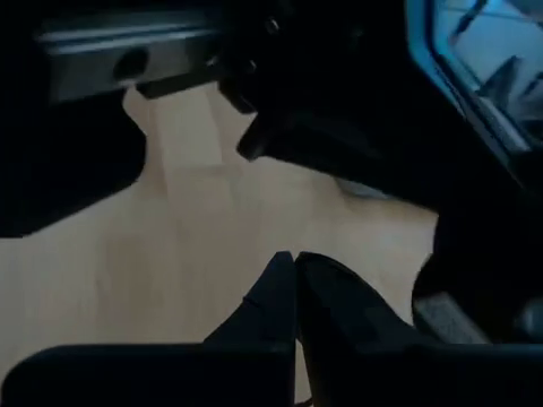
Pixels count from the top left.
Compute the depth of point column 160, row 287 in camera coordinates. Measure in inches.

8.0 in

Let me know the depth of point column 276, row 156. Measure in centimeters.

10.3 cm

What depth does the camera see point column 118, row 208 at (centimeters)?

22.5 cm

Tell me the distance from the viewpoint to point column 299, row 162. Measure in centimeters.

10.3 cm

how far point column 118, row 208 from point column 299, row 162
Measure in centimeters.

16.0 cm

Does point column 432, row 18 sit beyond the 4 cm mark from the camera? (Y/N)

Y

